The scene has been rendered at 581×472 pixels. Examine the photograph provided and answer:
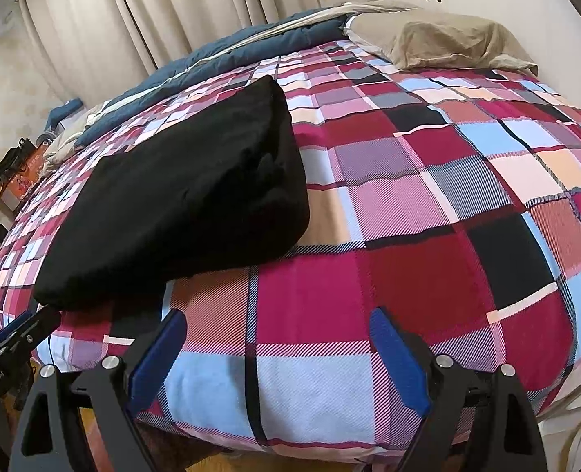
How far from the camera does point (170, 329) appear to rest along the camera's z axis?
8.8 cm

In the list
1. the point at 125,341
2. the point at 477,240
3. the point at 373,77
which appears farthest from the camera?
the point at 373,77

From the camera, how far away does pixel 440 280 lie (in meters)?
0.117

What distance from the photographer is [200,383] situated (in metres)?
0.119

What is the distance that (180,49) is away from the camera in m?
1.147

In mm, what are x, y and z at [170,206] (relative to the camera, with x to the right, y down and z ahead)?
(-68, -17, 132)

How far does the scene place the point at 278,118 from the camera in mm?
174

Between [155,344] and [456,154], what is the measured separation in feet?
0.778

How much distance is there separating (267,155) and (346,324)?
0.325ft

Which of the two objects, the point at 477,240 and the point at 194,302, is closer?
the point at 477,240

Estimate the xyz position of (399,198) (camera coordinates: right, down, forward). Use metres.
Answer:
(0.075, -0.026, 0.160)

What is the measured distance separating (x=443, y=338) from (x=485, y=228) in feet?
0.252

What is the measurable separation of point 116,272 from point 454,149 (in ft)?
0.910

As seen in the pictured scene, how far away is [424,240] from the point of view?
0.443 feet

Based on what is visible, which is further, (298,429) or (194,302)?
(194,302)

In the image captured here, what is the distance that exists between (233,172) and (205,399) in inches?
4.98

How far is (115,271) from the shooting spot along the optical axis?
0.442 ft

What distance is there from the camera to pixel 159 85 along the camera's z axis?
0.748 m

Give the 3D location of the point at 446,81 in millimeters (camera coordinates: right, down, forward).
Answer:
(246, -240, 280)

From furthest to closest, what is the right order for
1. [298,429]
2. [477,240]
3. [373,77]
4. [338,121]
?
[373,77] → [338,121] → [477,240] → [298,429]

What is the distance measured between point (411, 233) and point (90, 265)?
21.6 centimetres

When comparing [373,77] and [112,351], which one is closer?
[112,351]

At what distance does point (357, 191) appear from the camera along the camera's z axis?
0.576 feet
